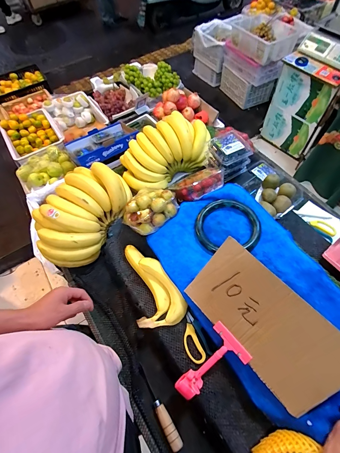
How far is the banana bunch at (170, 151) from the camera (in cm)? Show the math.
Endpoints: (122, 177), (207, 128)
Physical size ~ 32.5 cm
Apparent size = sqrt((207 - 122)**2 + (177 - 128)**2) = 98 px
Focal length ~ 240 px
Depth = focal length * physical size / apparent size = 240 * 32.5 / 98 = 79.6 cm
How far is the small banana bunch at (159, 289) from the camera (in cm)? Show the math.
Endpoints: (132, 245), (147, 328)
Physical size ~ 20.4 cm
Apparent size = sqrt((147 - 132)**2 + (328 - 245)**2) = 84 px
Depth = focal length * physical size / apparent size = 240 * 20.4 / 84 = 58.3 cm
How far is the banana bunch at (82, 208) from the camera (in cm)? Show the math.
Endpoints: (119, 175), (45, 258)
Physical size ~ 32.1 cm
Apparent size = sqrt((119 - 45)**2 + (258 - 175)**2) = 111 px
Depth = focal length * physical size / apparent size = 240 * 32.1 / 111 = 69.4 cm
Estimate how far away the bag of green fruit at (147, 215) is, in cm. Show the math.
Endpoints: (124, 212), (177, 212)
Physical size ~ 13.5 cm
Apparent size = 177 - 124 = 53 px
Depth = focal length * physical size / apparent size = 240 * 13.5 / 53 = 61.1 cm
